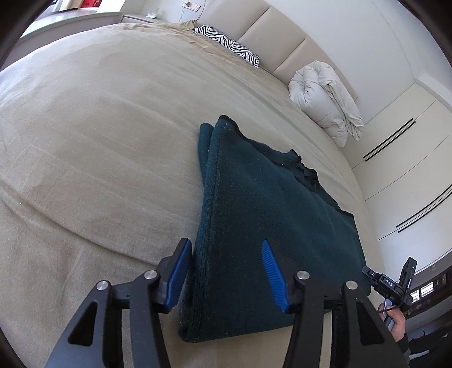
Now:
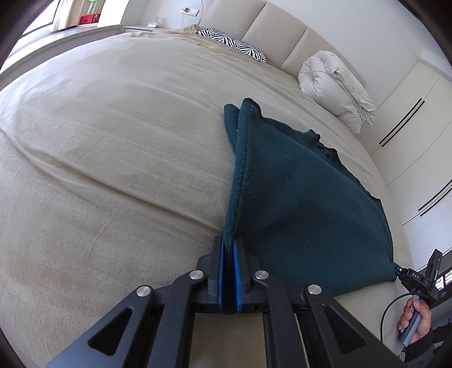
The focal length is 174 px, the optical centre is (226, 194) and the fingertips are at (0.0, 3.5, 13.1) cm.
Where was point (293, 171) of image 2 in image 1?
[265, 193]
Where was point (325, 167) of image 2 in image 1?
[300, 190]
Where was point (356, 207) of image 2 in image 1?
[328, 229]
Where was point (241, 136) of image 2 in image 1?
[212, 157]
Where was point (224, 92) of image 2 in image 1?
[205, 105]
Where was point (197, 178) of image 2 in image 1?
[159, 219]
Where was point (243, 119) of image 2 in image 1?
[216, 138]
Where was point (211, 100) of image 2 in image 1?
[189, 116]
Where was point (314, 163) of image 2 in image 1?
[288, 186]
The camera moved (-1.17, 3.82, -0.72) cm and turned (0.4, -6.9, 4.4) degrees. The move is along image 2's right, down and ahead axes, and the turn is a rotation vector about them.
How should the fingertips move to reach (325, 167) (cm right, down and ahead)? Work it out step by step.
Same point in image 1: (300, 190)
Lens distortion: too large to triangulate
Depth by eye ≈ 25.5 cm
Right of the camera ≈ 16.7 cm
Down from the camera ≈ -4.5 cm
Offset = (right, down, depth) - fingertips = (16.7, -4.5, 25.5) - (0.0, 3.5, 13.1) = (16.7, -8.0, 12.4) cm
Would closing now pinch that exact spot? no
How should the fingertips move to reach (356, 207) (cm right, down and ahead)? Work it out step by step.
Same point in image 1: (328, 229)
Lens distortion: too large to triangulate
Depth by eye ≈ 24.8 cm
Right of the camera ≈ 23.5 cm
Down from the camera ≈ 2.4 cm
Offset = (right, down, depth) - fingertips = (23.5, 2.4, 24.8) - (0.0, 3.5, 13.1) = (23.5, -1.1, 11.7) cm
Would closing now pinch that exact spot? no
